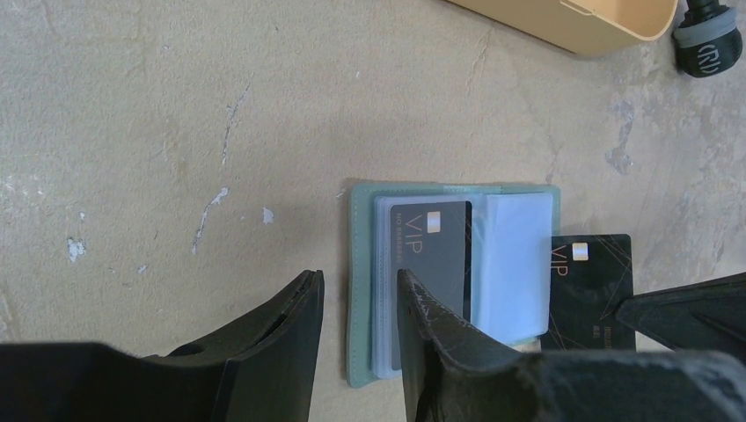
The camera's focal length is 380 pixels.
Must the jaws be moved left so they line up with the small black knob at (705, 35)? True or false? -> False
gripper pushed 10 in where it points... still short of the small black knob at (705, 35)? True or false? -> False
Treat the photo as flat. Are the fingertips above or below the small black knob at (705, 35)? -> Below
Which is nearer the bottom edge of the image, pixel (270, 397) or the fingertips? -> Pixel (270, 397)
